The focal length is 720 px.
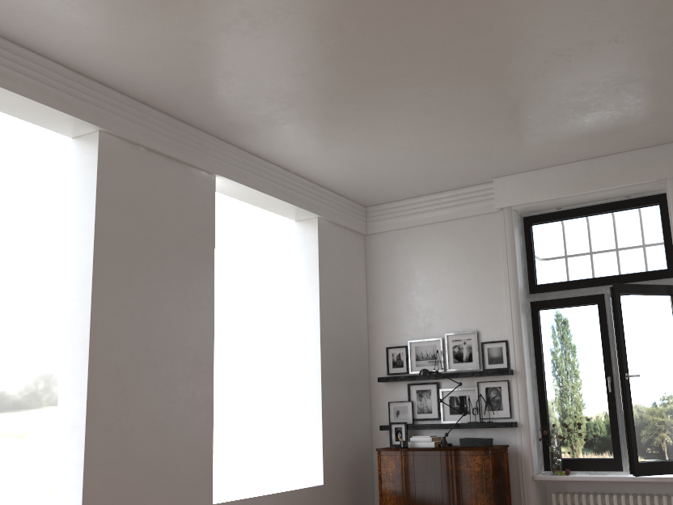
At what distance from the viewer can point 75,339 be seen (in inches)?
200

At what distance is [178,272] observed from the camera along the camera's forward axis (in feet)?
19.1

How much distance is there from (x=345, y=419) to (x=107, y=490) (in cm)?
319

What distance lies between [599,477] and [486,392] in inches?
53.6

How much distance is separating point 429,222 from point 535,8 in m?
3.83

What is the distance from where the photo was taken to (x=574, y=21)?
465 centimetres

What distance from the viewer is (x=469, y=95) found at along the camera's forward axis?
18.7 feet

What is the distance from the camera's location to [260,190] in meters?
6.86

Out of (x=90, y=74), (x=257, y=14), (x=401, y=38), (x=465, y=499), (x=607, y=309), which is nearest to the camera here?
(x=257, y=14)

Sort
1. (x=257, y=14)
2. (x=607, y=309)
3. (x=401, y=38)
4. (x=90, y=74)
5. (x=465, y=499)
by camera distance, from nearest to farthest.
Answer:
(x=257, y=14) → (x=401, y=38) → (x=90, y=74) → (x=465, y=499) → (x=607, y=309)

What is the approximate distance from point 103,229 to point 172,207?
760 mm

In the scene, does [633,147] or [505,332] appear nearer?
[633,147]

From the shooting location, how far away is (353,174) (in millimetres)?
7474

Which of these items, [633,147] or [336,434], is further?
[336,434]

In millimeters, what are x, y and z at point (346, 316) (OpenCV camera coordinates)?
(113, 716, 7975)

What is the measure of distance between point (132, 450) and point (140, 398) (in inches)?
14.6

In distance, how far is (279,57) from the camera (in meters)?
5.04

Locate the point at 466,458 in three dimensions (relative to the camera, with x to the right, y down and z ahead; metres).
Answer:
(1.24, 1.96, 6.78)

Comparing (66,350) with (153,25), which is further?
(66,350)

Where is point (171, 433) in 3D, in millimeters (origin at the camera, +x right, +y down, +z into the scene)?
(-1266, 1385, 5509)

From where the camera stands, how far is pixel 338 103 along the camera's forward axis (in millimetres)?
5783

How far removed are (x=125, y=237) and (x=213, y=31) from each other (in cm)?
169

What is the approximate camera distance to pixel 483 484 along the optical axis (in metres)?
6.65
